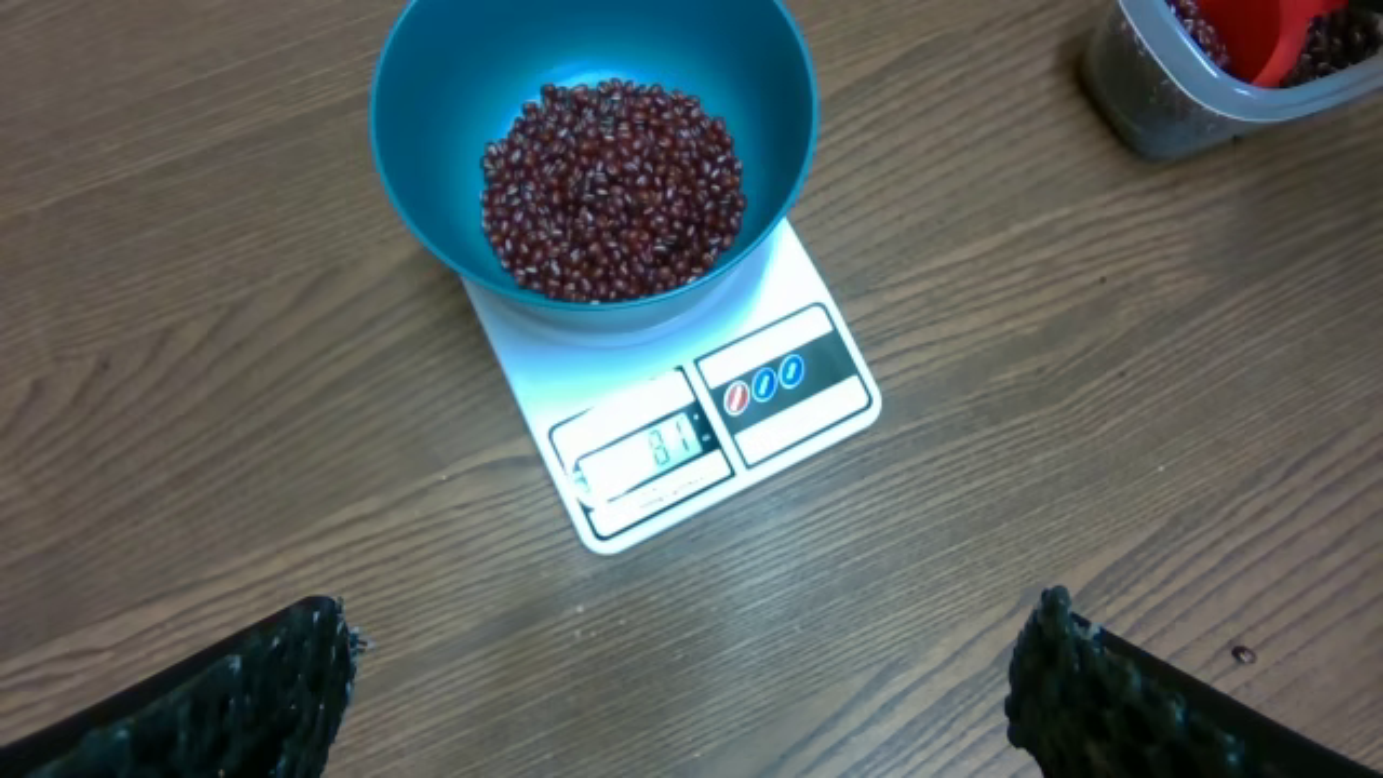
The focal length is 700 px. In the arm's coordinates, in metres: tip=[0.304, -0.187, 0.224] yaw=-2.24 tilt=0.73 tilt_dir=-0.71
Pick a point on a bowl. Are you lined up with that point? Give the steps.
Bowl: pixel (472, 55)
Going straight down, the gripper lands at: (668, 602)
Error right in the picture ≈ -0.090 m
Error up in the picture ≈ 0.223 m
Picture right, in the arm's axes = (cos(yaw), sin(yaw)) = (cos(-2.24), sin(-2.24)) = (-0.620, -0.784)
Picture up, in the arm's axes = (-sin(yaw), cos(yaw)) = (0.784, -0.620)
Move = error right × picture right + error up × picture up = -0.090 × (-0.620, -0.784) + 0.223 × (0.784, -0.620) = (0.231, -0.068) m
Target = tip + move = (0.304, -0.187) + (0.231, -0.068) = (0.535, -0.255) m
Distance to move = √(0.231² + (-0.068)²) = 0.241 m
Lined up (within 0.02 m)? 0.241 ≥ 0.02, so no
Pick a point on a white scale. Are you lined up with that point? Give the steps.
White scale: pixel (679, 409)
Going straight down, the gripper lands at: (668, 602)
Error right in the picture ≈ 0.002 m
Error up in the picture ≈ 0.084 m
Picture right, in the arm's axes = (cos(yaw), sin(yaw)) = (cos(-2.24), sin(-2.24)) = (-0.620, -0.784)
Picture up, in the arm's axes = (-sin(yaw), cos(yaw)) = (0.784, -0.620)
Move = error right × picture right + error up × picture up = 0.002 × (-0.620, -0.784) + 0.084 × (0.784, -0.620) = (0.065, -0.054) m
Target = tip + move = (0.304, -0.187) + (0.065, -0.054) = (0.369, -0.241) m
Distance to move = √(0.065² + (-0.054)²) = 0.085 m
Lined up (within 0.02 m)? 0.085 ≥ 0.02, so no
